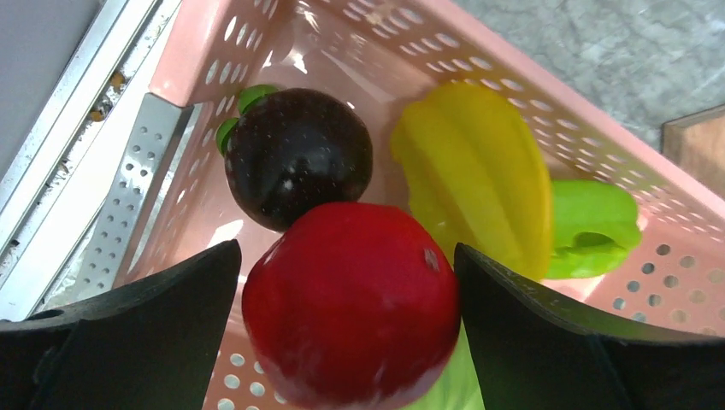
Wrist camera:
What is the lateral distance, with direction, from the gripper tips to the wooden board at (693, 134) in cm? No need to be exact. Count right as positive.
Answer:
20
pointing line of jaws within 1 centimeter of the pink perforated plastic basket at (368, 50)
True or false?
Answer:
False
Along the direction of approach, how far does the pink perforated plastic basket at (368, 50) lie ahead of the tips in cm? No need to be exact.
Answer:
10
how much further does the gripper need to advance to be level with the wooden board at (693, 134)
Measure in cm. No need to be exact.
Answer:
9
